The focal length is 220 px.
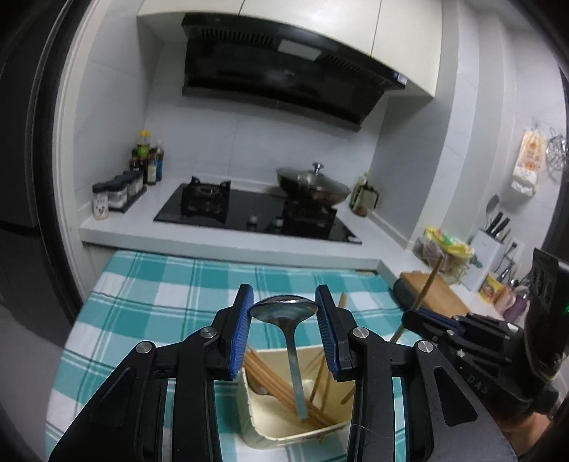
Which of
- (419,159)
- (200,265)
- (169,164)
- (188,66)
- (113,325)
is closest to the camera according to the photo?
(113,325)

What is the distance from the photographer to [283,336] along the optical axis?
43.6 cm

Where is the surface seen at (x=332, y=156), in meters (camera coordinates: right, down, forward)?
(0.276, -0.433, 1.128)

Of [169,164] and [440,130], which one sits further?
[169,164]

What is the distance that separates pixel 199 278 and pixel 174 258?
10.2 cm

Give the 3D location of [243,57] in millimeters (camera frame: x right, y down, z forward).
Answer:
(-155, -703, 649)

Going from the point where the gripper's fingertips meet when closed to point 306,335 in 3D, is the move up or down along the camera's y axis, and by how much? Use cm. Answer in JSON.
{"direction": "down", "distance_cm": 18.8}

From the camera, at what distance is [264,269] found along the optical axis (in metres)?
0.628

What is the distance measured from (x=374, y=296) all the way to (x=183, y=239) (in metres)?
0.595

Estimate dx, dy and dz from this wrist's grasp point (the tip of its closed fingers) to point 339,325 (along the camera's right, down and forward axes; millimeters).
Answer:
(24, 2, -48)

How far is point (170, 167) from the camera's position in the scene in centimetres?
98.2

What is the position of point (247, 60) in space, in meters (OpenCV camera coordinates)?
(-0.139, -0.697, 0.663)

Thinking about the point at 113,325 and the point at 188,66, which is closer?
the point at 113,325

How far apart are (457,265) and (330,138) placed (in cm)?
89.3

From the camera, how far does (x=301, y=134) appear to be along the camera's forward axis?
1.045m

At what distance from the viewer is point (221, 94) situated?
32.19 inches

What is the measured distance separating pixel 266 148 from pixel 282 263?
0.658 metres

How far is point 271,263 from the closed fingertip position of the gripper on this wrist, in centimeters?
52.0

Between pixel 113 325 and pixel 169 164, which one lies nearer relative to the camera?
pixel 113 325

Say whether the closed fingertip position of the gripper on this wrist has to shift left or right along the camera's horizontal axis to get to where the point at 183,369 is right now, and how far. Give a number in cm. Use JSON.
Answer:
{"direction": "left", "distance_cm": 3.2}

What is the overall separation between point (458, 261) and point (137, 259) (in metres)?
1.158

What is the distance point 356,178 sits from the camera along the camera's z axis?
1.218 metres

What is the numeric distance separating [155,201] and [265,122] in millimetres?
633

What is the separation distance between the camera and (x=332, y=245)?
0.751 meters

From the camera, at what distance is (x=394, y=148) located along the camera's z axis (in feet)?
3.222

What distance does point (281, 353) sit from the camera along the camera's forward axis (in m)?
0.270

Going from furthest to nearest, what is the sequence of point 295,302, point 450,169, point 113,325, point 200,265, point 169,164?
point 169,164, point 450,169, point 200,265, point 113,325, point 295,302
